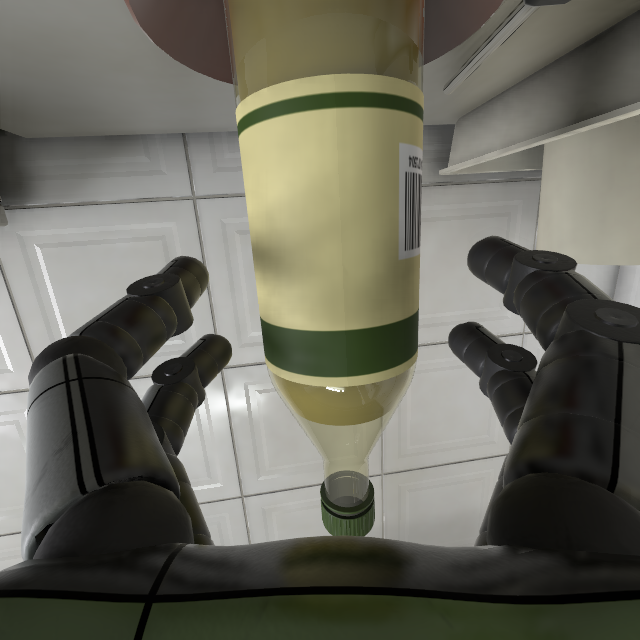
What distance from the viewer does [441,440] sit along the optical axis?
584 mm

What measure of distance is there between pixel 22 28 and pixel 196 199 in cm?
24.2

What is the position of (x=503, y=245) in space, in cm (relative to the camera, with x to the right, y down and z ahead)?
(6.2, -2.5, 11.1)

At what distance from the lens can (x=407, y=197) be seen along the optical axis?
123 mm

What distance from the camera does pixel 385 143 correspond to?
0.112 metres

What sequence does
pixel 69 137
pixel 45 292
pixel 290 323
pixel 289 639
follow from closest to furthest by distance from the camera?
pixel 289 639 < pixel 290 323 < pixel 69 137 < pixel 45 292

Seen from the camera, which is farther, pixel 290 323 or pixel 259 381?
pixel 259 381

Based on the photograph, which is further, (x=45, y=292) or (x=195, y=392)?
(x=45, y=292)

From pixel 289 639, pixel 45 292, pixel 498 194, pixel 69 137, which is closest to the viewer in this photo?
pixel 289 639

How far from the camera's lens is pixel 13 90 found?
254 mm

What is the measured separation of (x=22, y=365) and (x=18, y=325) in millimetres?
57

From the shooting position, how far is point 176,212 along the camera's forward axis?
1.389 ft

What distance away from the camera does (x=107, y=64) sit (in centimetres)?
22.5

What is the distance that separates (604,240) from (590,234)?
1.3cm

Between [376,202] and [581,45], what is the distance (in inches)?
10.17

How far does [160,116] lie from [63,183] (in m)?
0.167

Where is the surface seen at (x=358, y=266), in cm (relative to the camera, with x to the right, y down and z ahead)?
(1.4, -1.9, 12.0)

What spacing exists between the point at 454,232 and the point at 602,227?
18.4cm

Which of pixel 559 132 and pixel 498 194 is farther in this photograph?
pixel 498 194

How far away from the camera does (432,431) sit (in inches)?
22.66

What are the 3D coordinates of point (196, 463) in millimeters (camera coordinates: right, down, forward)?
(-197, 229, 527)

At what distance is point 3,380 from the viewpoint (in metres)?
0.451

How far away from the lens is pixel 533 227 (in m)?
0.498
